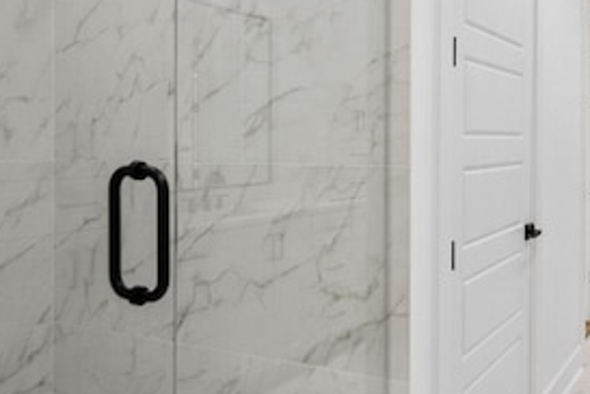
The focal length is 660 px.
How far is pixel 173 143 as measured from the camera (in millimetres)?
1613

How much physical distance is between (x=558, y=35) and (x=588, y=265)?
1.91 metres

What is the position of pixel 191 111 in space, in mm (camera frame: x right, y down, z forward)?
(-222, -197, 1560)

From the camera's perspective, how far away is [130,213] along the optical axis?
1.84 m

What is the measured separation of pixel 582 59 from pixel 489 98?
168 centimetres

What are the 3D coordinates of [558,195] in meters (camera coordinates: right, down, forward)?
(1.26, 0.00, 2.99)

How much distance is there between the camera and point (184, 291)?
5.28 feet

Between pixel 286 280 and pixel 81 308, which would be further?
pixel 81 308

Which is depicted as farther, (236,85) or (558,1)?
(558,1)

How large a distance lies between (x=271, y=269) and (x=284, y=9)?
0.63 meters

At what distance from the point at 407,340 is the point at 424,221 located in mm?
317

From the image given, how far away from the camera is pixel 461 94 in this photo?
1.92 m

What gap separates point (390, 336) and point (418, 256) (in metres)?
0.23

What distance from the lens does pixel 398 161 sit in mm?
1723

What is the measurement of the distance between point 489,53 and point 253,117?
0.95 meters

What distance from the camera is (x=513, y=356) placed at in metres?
2.46

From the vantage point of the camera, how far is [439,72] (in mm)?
1786

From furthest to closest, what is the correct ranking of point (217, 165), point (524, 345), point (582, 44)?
1. point (582, 44)
2. point (524, 345)
3. point (217, 165)

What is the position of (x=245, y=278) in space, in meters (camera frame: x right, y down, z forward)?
(-0.10, 0.19, 1.63)

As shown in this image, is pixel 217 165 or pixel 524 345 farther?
pixel 524 345

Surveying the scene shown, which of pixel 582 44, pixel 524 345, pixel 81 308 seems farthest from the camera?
pixel 582 44

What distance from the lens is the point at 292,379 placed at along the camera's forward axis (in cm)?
170

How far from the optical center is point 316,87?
1667 millimetres
